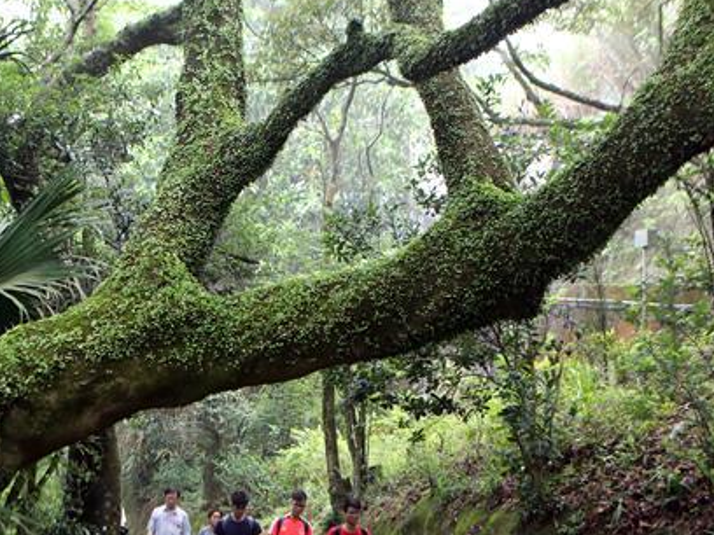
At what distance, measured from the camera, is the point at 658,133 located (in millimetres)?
4122

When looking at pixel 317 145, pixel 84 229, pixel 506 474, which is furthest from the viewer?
pixel 317 145

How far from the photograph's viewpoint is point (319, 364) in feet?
14.6

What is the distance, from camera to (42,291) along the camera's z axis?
5965 millimetres

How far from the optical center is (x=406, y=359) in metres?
9.64

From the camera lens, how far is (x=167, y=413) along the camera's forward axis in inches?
921

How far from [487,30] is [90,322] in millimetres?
2198

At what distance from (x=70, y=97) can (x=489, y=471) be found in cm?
566

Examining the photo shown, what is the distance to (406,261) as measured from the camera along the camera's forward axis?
14.5ft

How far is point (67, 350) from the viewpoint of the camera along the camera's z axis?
417 cm

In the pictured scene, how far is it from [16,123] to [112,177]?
6.02 ft

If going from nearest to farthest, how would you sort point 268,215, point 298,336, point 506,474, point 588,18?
1. point 298,336
2. point 506,474
3. point 588,18
4. point 268,215

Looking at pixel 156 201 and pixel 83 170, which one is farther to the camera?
pixel 83 170

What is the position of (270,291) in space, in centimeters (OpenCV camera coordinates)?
(-39, 11, 453)

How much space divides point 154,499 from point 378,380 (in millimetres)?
17482

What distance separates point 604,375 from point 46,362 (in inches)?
307

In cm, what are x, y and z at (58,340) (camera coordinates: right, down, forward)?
(-126, 31, 420)

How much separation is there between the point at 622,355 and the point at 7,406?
551 cm

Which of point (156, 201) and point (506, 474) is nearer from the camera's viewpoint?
point (156, 201)

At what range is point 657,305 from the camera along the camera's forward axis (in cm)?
854

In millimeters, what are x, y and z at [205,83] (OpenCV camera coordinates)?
(-860, -1044, 5682)

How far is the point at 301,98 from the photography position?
16.1 ft

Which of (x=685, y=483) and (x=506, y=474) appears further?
(x=506, y=474)
